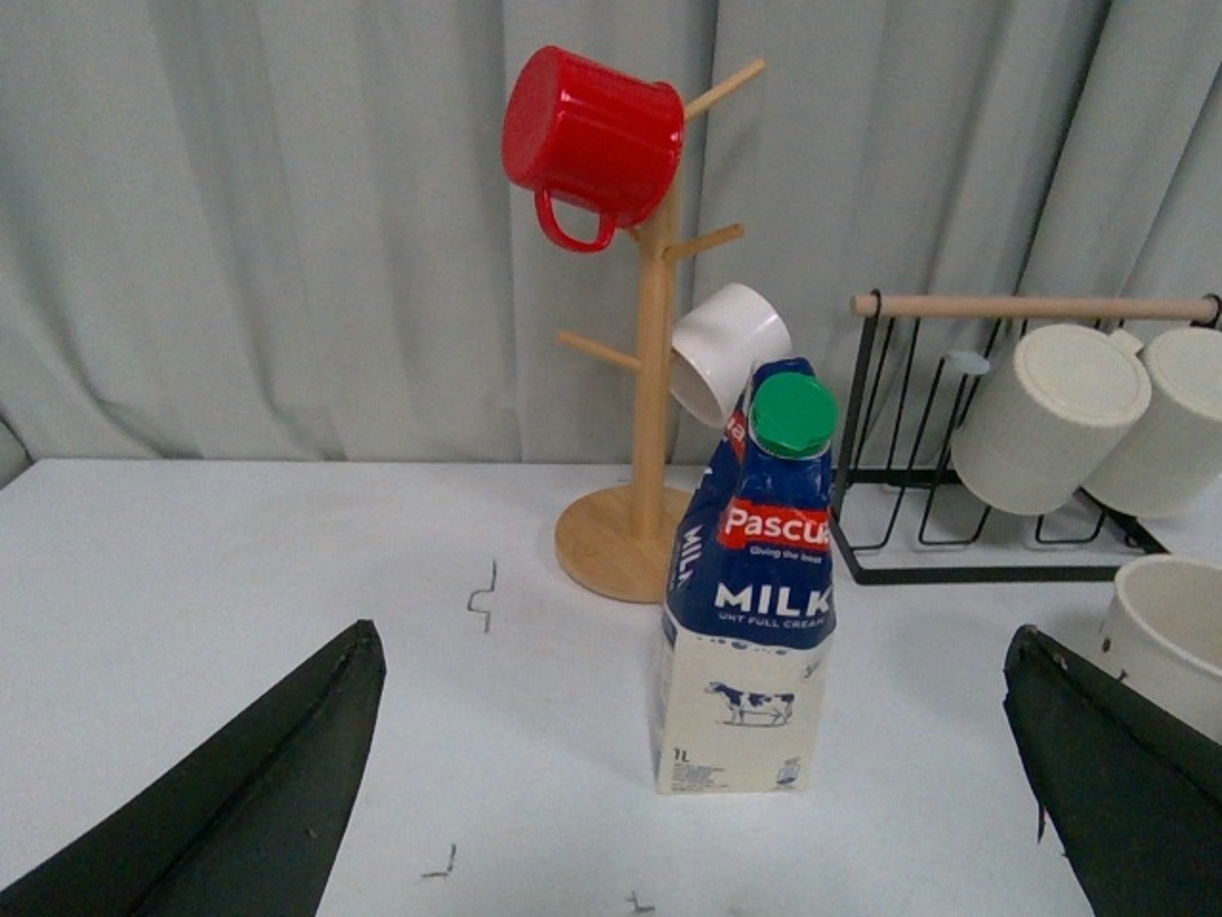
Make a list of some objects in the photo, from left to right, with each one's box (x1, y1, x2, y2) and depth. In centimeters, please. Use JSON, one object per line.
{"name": "red mug", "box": [502, 46, 684, 252], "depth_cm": 35.6}
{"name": "wooden mug tree", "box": [556, 61, 766, 602], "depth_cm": 52.5}
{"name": "milk carton", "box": [651, 359, 836, 793], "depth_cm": 30.3}
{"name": "white mug", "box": [670, 283, 792, 428], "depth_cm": 46.6}
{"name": "black dish rack", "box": [831, 290, 1222, 585], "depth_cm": 57.8}
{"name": "white mug", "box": [951, 325, 1151, 516], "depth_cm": 43.2}
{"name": "white mug", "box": [1085, 327, 1222, 518], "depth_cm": 44.3}
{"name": "white mug", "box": [1086, 554, 1222, 741], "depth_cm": 34.7}

